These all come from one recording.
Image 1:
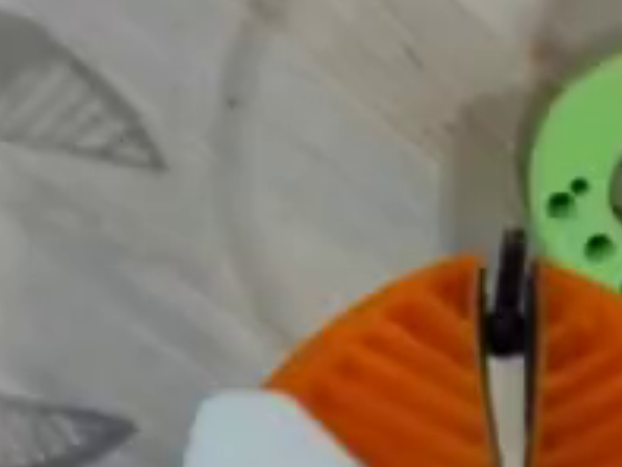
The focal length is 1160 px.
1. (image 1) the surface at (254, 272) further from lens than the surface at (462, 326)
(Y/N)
Y.
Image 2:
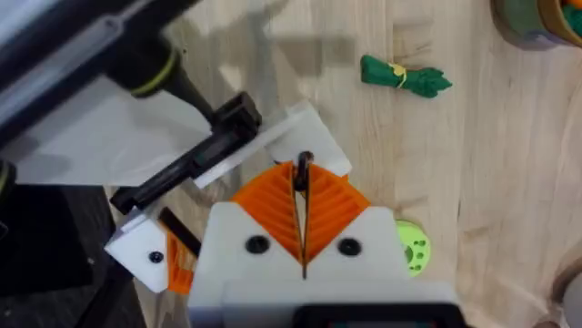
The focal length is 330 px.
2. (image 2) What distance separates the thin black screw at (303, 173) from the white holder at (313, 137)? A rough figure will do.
36 mm.
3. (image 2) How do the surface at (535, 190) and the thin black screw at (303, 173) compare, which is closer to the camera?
The thin black screw at (303, 173).
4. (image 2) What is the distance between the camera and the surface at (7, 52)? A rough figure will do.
73 mm.
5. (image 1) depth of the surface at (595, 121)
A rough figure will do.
358 mm.
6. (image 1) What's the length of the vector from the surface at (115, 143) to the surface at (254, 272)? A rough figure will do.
64 mm.
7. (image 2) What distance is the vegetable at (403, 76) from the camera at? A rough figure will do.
368 mm.
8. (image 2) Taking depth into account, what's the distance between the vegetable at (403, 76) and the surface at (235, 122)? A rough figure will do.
244 mm.
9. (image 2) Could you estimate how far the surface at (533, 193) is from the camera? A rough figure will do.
460 mm.
